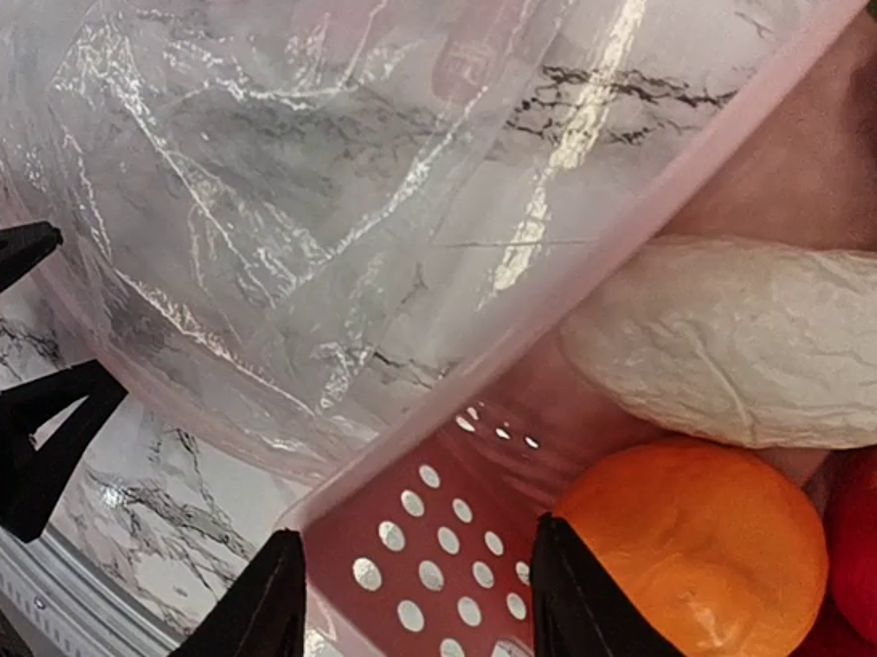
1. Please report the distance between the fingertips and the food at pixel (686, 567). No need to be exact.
6 cm
